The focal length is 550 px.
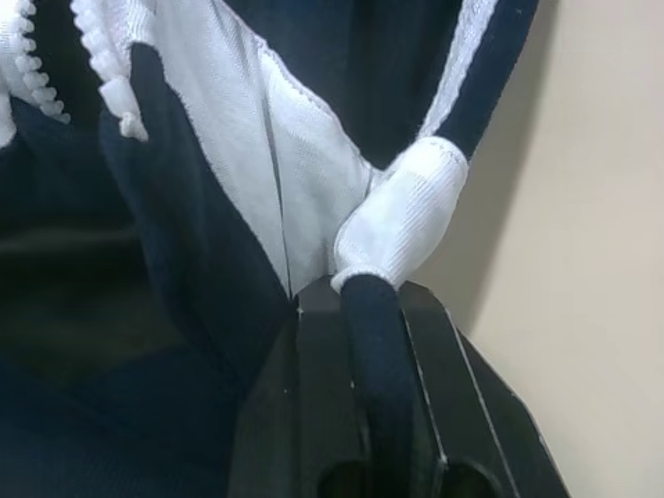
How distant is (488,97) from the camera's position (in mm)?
107

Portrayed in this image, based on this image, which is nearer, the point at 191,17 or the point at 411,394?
the point at 411,394

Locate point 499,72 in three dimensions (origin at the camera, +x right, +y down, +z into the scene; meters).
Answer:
(0.033, -0.035, 0.111)

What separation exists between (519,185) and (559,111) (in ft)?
0.067

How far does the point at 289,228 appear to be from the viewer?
0.105 meters

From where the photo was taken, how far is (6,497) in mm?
105

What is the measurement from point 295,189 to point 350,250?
0.025 meters

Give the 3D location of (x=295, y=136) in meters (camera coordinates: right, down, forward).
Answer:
(-0.007, -0.023, 0.110)

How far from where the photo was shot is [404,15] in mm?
127

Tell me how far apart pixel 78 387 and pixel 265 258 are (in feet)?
0.194

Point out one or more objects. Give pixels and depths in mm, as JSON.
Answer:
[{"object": "teeth", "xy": [33, 45], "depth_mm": 109}]

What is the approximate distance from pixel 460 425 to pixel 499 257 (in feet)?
0.222

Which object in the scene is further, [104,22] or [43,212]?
[43,212]

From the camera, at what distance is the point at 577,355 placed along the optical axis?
116 mm

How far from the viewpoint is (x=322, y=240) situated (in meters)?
0.103

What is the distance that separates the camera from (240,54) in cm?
11.5

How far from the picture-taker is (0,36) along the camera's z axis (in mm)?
105

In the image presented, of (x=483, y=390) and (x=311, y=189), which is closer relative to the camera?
(x=483, y=390)
